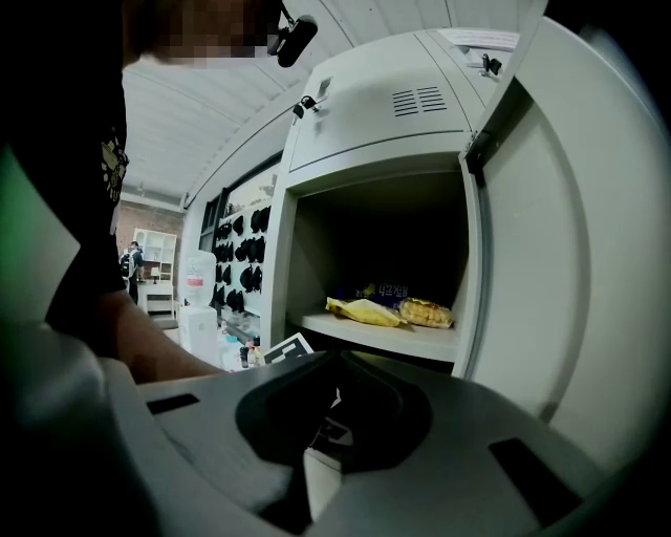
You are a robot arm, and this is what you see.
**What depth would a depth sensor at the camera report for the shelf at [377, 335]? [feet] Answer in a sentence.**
Its depth is about 0.7 feet.

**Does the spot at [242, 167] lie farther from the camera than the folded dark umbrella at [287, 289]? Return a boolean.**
I can't tell, because I don't see any folded dark umbrella.

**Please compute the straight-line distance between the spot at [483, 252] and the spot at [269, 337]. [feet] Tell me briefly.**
Around 1.0 feet.

